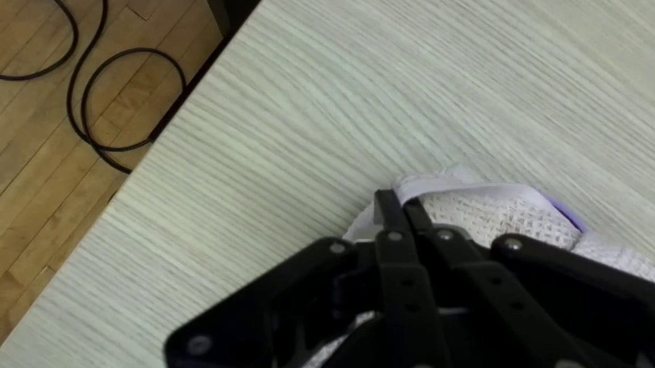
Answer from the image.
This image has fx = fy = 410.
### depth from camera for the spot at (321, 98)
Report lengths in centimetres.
25.2

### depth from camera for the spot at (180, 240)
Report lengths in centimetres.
24.0

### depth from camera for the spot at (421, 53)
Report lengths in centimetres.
25.9

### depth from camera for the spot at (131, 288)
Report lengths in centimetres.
23.6

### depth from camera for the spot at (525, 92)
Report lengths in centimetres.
26.5

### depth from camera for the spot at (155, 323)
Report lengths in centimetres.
23.6

